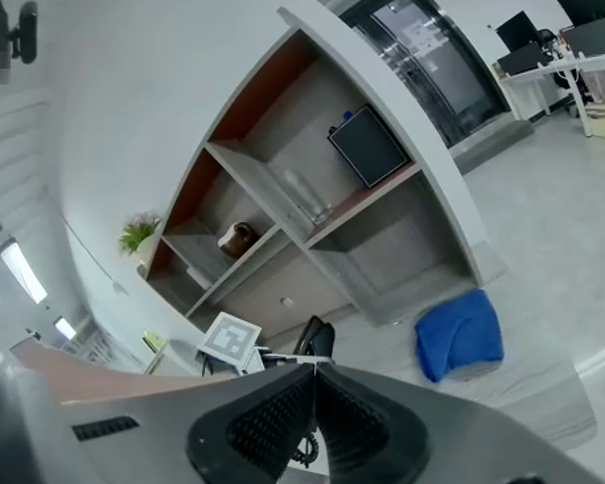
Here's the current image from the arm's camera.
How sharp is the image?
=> The image is somewhat soft and grainy, with wide-angle distortion.
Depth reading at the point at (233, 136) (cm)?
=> 40
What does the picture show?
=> A tilted wide-angle view of an office, with a dark gripper in front of a shelf unit holding a few items, a blue cloth and desks with monitors in the background.
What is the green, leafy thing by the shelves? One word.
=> Plant
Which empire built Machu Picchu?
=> Machu Picchu was built by the Inca Empire.
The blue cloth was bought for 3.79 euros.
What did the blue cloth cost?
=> 3.79 euros
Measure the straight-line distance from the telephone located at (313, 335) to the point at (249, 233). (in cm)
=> 29
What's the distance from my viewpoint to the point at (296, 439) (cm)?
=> 8
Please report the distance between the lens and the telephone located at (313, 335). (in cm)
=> 31
